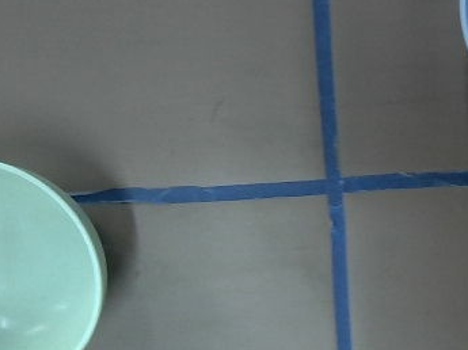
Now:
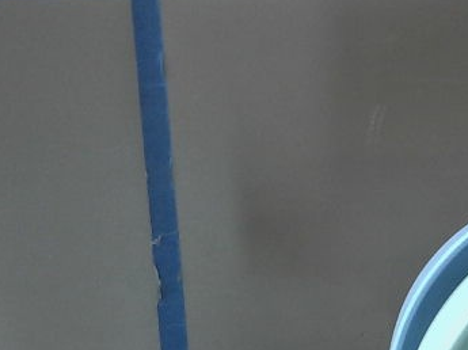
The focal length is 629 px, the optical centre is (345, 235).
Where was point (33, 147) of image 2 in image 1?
out of view
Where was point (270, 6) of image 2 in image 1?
out of view
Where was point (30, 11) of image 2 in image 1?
out of view
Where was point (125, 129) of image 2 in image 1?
out of view
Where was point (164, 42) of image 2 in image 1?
out of view
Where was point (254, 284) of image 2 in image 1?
out of view
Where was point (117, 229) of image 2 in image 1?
out of view
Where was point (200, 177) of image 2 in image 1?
out of view
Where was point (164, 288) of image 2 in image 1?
out of view
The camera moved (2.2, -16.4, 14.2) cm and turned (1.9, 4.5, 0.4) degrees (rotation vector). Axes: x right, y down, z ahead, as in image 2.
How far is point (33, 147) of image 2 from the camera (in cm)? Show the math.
In image 1: out of view, so can't triangulate
Depth by eye ~ 22.7 cm
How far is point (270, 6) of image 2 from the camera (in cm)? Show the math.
In image 1: out of view, so can't triangulate
Depth by eye ~ 22.9 cm
